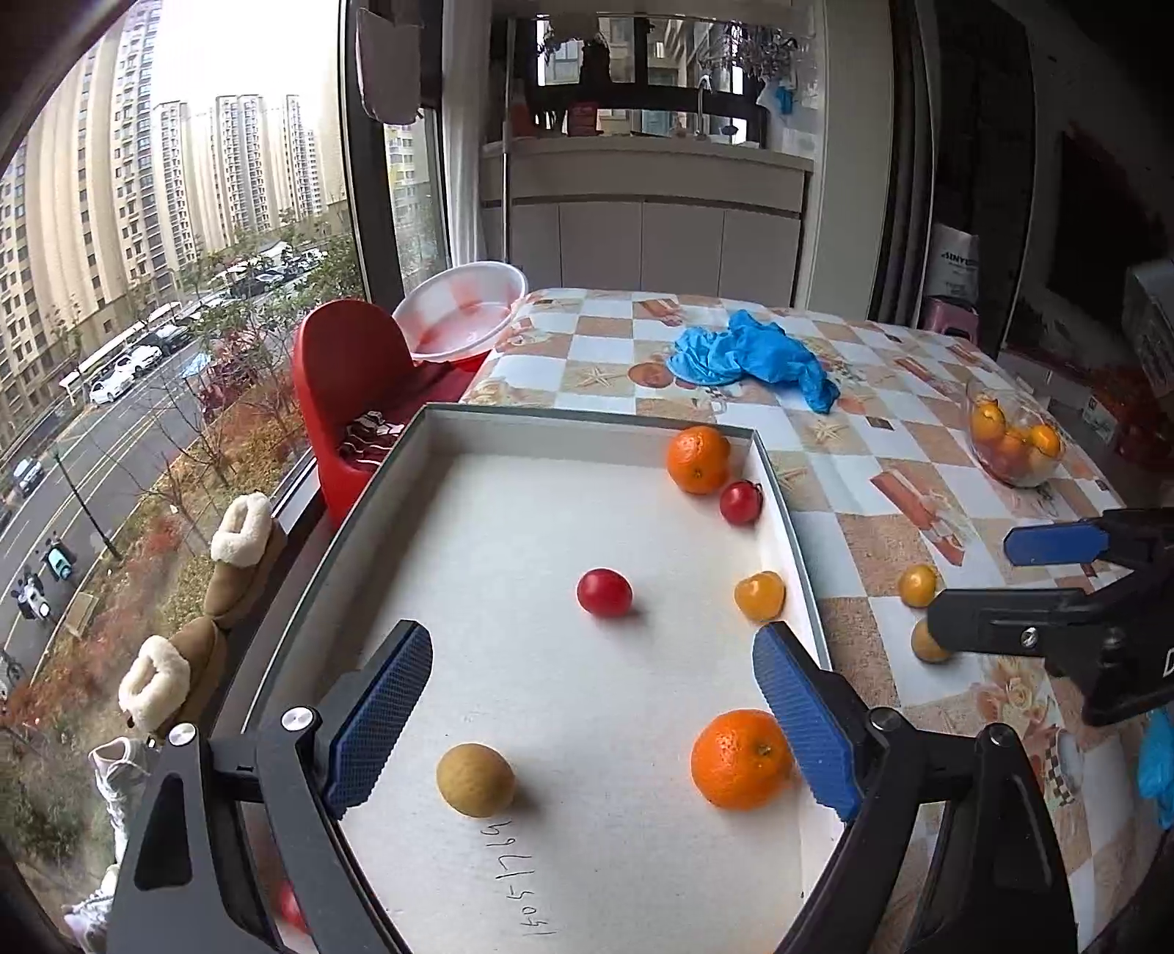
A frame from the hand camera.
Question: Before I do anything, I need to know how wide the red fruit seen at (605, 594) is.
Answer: It's about 2.3 cm across.

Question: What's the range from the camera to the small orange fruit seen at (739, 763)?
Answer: Its depth is about 12.1 cm.

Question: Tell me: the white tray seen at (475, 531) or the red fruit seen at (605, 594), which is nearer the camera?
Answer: The red fruit is closer.

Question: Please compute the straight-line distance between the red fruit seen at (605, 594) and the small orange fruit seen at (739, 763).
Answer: My estimate is 8.9 cm.

